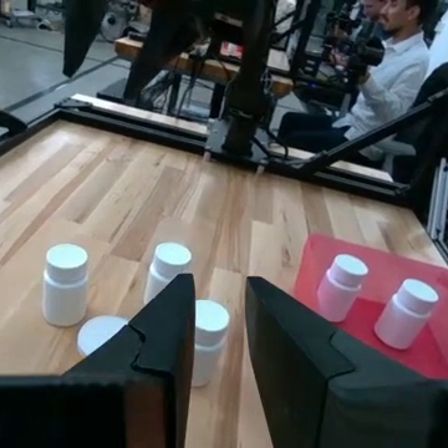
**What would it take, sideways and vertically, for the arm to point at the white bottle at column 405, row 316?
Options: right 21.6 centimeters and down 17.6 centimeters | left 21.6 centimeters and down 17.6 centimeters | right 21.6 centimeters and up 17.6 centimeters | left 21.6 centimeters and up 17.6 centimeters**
right 21.6 centimeters and down 17.6 centimeters

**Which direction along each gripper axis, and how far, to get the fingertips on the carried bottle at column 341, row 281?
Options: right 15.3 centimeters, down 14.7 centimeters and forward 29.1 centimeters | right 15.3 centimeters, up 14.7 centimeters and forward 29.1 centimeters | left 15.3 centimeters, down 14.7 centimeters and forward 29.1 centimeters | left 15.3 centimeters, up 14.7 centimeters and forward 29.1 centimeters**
right 15.3 centimeters, down 14.7 centimeters and forward 29.1 centimeters

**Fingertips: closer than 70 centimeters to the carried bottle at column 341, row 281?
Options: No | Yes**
Yes

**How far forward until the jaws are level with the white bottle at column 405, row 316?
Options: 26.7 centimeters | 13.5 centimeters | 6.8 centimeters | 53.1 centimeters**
26.7 centimeters

